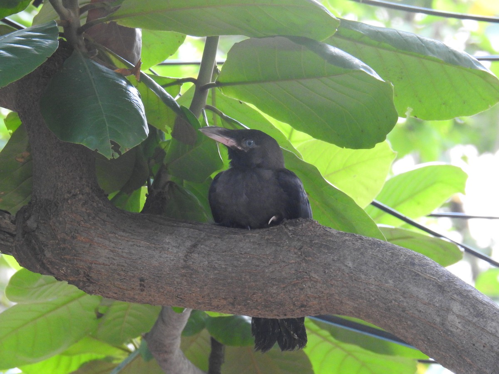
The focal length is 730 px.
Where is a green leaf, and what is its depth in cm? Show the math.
Position in the image: (311, 89)
Endpoints: (227, 57), (396, 120)
Span in the image = sqrt((396 - 227)**2 + (120 - 57)**2) = 180 px
Physical span ~ 25.0 cm
Distance = focal length * physical span / span in the image = 730 * 25.0 / 180 = 101.4 cm
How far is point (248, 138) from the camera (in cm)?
114.5
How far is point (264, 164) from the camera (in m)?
1.17
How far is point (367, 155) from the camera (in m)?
1.33
